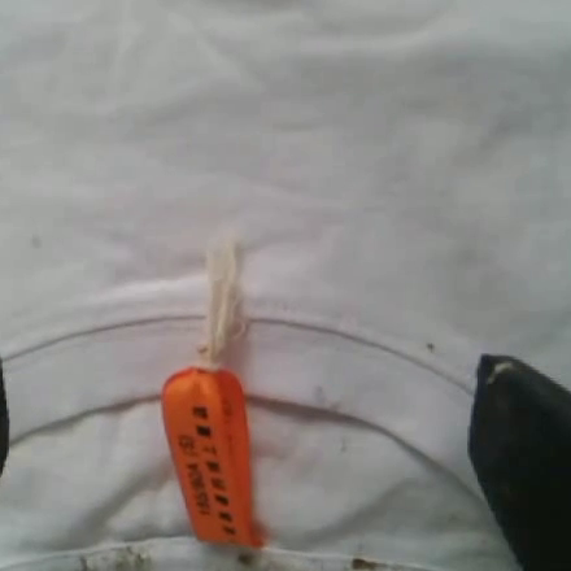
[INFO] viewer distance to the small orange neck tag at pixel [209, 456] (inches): 5.1
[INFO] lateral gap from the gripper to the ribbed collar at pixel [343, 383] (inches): right by 0.9
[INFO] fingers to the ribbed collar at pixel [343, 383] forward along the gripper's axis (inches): 0.9
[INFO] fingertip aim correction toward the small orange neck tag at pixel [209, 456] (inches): left by 0.3, down by 0.7
